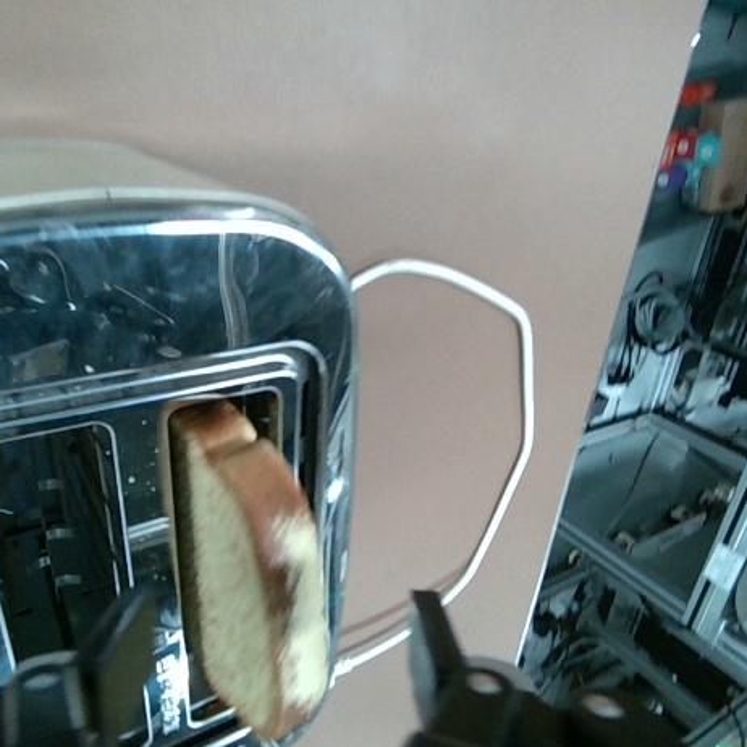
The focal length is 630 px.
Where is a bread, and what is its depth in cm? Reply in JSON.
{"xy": [249, 565], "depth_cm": 17.5}
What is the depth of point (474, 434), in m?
0.54
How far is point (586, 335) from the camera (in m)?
0.56
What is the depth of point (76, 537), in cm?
23.3
